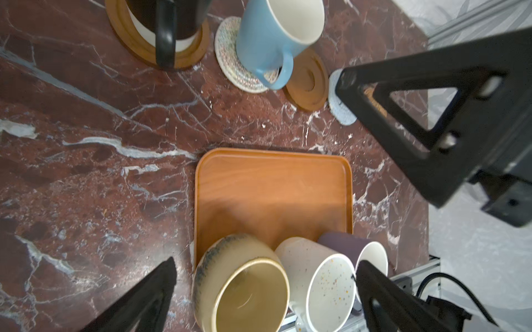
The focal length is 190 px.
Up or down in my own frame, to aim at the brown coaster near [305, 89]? Up
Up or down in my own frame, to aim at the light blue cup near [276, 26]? Up
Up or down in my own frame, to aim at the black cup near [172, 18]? Up
